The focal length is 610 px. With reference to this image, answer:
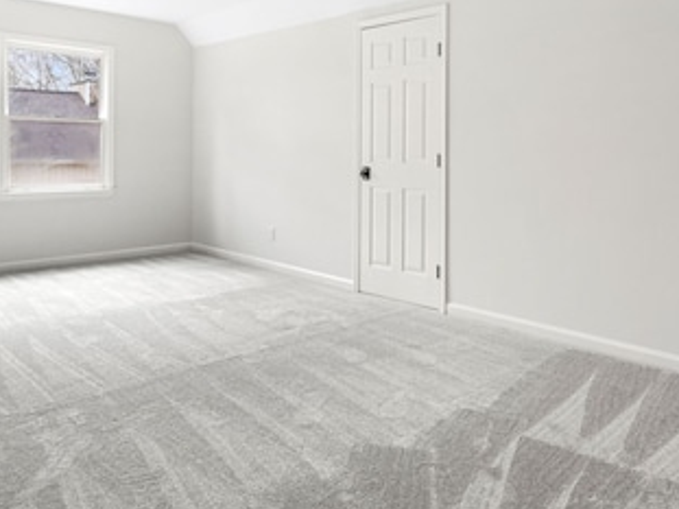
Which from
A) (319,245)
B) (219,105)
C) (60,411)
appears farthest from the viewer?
(219,105)

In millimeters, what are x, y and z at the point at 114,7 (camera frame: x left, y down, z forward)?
(2234, -2472, 5897)

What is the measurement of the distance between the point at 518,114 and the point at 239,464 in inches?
105

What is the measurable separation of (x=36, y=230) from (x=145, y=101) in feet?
5.64

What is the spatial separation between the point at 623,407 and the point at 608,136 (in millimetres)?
1488

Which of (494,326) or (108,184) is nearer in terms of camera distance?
(494,326)

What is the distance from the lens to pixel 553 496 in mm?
2160

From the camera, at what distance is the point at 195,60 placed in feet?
22.3

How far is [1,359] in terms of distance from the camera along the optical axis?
3550 mm

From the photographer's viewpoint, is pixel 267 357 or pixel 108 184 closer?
pixel 267 357

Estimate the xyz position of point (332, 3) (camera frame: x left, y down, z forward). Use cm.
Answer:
(5, -211, 488)

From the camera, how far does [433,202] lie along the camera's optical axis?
441 cm

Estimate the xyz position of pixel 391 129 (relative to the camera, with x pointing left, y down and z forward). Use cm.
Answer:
(-41, -98, 465)

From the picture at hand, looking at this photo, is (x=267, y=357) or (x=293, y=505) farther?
(x=267, y=357)

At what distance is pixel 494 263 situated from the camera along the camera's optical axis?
408 centimetres

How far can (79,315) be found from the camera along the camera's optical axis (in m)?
4.42

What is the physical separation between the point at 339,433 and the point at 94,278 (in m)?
3.75

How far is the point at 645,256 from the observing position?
332 centimetres

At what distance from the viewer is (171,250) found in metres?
6.96

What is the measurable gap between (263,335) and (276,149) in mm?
2399

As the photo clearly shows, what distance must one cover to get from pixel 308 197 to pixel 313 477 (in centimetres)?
350

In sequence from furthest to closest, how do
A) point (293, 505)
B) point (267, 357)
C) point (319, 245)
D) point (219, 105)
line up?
1. point (219, 105)
2. point (319, 245)
3. point (267, 357)
4. point (293, 505)

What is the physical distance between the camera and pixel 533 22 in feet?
11.9
